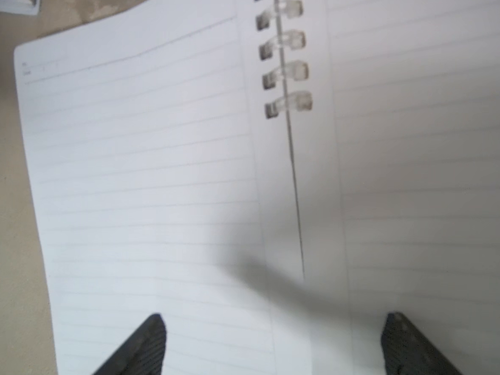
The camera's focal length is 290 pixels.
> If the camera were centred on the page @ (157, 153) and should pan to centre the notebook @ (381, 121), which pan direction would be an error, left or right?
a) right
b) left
b
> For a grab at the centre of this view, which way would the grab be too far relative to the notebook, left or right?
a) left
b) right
a
